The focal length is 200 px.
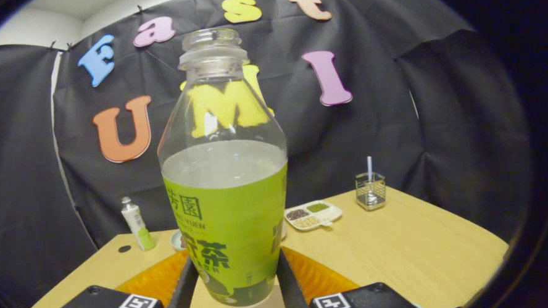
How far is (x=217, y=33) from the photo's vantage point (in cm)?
7.9

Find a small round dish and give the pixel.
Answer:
(176, 240)

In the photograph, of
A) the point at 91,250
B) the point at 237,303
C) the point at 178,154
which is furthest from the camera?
the point at 91,250

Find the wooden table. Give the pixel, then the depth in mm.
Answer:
(394, 253), 308 mm

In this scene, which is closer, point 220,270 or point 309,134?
point 220,270

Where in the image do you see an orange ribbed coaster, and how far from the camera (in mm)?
[323,278], 93 mm

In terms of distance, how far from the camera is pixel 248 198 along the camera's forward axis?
79mm

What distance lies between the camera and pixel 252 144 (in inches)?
3.24

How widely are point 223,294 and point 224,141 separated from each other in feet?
0.378

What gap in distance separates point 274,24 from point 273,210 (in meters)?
0.958

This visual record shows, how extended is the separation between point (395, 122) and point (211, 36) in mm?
973

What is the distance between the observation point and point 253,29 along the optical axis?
0.715 m

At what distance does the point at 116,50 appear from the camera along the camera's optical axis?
0.608 meters

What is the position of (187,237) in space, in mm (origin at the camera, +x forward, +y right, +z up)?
(85, -43, -49)

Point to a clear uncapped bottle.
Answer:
[225,191]

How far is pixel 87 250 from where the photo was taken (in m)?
0.496

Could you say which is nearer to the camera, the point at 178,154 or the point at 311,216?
the point at 178,154

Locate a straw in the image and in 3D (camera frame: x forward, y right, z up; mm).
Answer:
(370, 168), at (590, 317, -45)

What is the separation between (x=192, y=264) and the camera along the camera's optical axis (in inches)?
4.16

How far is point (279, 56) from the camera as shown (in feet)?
2.441

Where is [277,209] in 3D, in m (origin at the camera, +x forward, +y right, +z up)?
(0.094, 0.002, -0.031)

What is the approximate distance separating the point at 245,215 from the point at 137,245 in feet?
2.231
